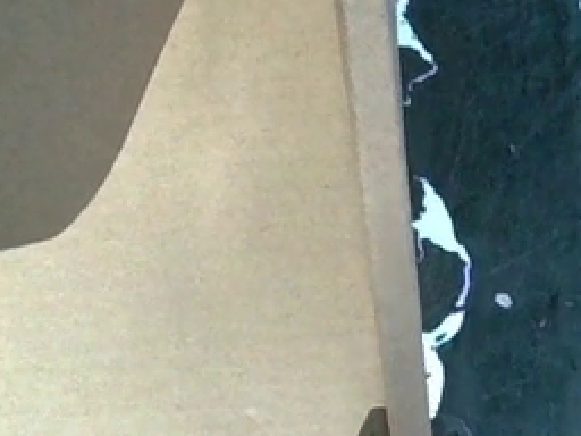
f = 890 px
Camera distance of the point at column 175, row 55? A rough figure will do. 16cm
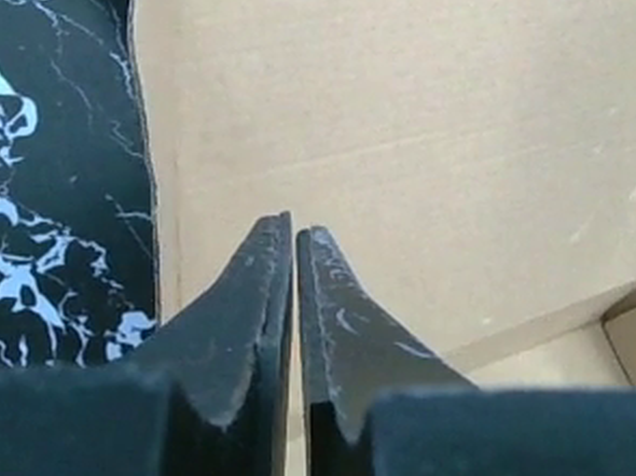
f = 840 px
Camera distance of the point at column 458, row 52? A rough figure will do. 27cm
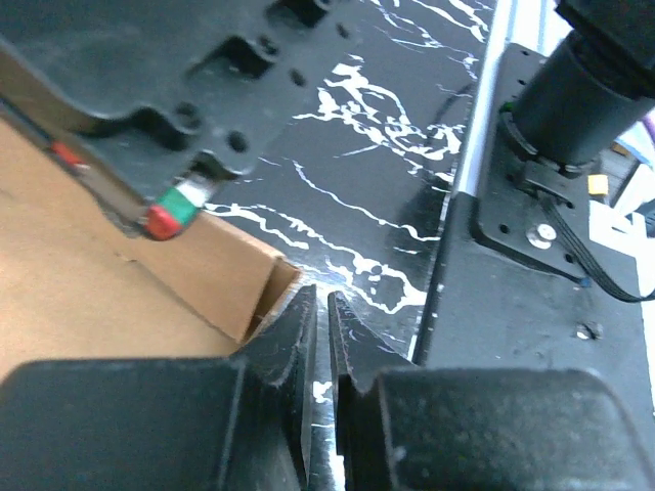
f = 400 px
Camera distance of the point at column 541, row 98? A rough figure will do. 23cm
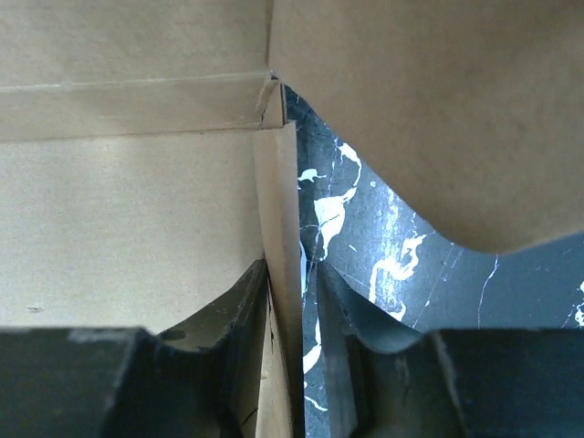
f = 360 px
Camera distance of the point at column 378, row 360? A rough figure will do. 4cm
